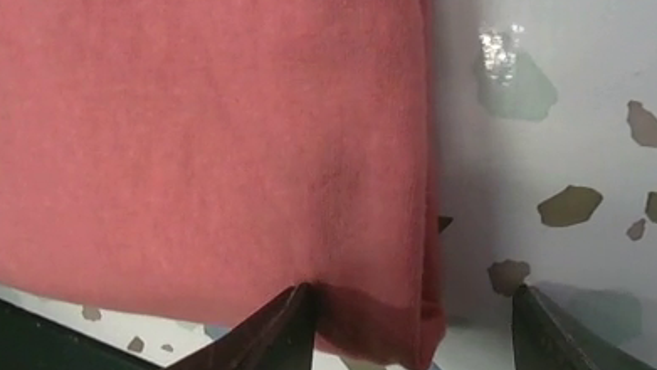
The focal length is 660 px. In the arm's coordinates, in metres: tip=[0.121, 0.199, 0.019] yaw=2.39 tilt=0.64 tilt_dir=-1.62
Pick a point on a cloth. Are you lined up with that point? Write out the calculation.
Cloth: at (148, 52)
Where the gripper would land, going straight down: (412, 303)
Offset right in the picture ≈ -0.060 m
Offset up in the picture ≈ 0.053 m
Picture right, in the arm's axes = (cos(yaw), sin(yaw)) = (cos(2.39), sin(2.39)) = (-0.731, 0.683)
Picture up, in the arm's axes = (-sin(yaw), cos(yaw)) = (-0.683, -0.731)
Move = offset right × picture right + offset up × picture up = -0.060 × (-0.731, 0.683) + 0.053 × (-0.683, -0.731) = (0.008, -0.080) m
New position = tip + move = (0.121, 0.199) + (0.008, -0.080) = (0.129, 0.119) m
Distance to move = √(0.008² + (-0.080)²) = 0.080 m
Lined up (within 0.02 m)? 0.080 ≥ 0.02, so no
